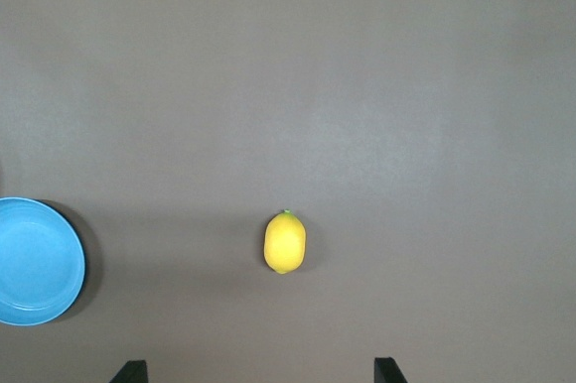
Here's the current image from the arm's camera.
lateral move to align with the lemon = 0.009 m right.
axial distance tip to the lemon = 0.374 m.
